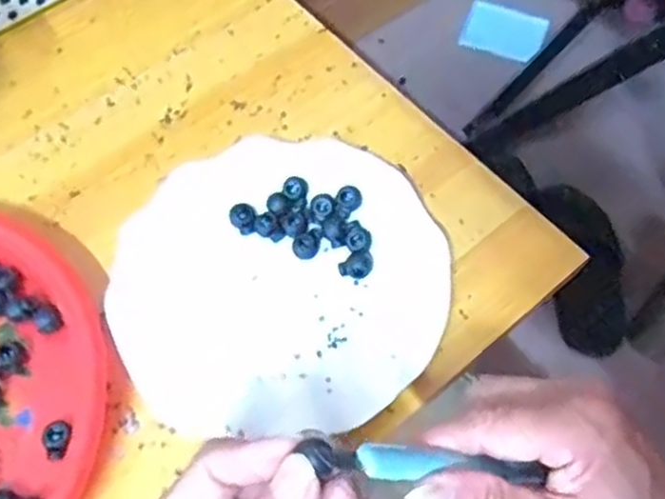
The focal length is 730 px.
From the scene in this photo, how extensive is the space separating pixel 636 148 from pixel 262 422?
0.888 meters

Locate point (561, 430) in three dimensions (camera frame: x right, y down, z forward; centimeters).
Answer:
(8.6, 6.8, 27.1)

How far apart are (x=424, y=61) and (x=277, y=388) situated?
3.333ft

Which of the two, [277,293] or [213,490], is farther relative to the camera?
[277,293]

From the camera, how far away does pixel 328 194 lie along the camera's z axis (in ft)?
1.443

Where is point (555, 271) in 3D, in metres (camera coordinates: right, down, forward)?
(0.132, 0.013, 0.426)

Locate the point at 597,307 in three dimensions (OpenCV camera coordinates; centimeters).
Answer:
(39.8, 8.6, 107.6)

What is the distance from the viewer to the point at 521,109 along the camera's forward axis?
3.884ft

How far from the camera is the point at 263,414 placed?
380 mm

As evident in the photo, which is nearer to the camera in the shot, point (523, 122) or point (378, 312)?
point (378, 312)

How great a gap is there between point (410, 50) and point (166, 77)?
864 mm

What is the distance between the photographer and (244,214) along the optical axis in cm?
43.7

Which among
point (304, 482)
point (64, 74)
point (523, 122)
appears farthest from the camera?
point (523, 122)

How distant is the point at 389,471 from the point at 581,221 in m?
0.893

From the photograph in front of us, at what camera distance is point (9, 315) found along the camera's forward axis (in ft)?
1.356

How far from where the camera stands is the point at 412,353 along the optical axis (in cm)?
38.8

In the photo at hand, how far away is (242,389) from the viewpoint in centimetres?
39.2

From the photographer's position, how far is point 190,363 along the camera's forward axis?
394 millimetres

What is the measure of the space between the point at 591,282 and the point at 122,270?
83.6 cm

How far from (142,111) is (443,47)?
0.882 metres

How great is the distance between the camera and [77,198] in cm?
46.5

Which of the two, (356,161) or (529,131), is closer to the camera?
(356,161)

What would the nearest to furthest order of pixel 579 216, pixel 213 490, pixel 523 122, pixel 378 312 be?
pixel 213 490 < pixel 378 312 < pixel 579 216 < pixel 523 122
